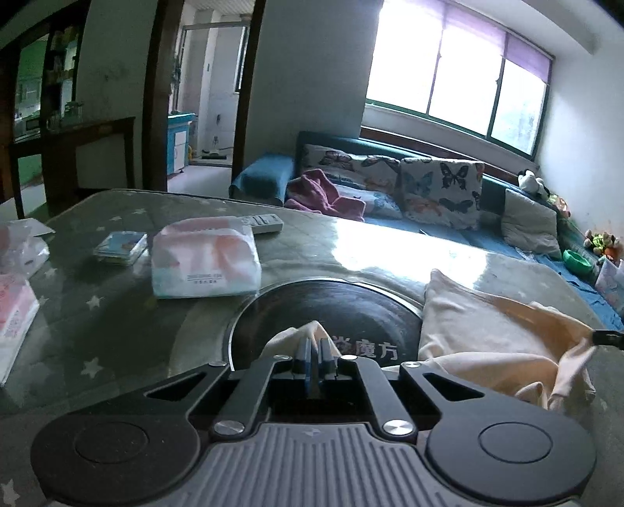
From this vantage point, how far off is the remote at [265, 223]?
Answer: Approximately 47.2 centimeters
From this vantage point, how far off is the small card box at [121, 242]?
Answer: Approximately 35.2 centimeters
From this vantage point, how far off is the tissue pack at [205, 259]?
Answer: Approximately 28.8 centimeters
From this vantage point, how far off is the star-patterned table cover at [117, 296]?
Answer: Approximately 28.8 centimeters
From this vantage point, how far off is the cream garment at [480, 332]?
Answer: Approximately 33.1 centimeters
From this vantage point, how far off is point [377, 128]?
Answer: Approximately 229.0 centimeters
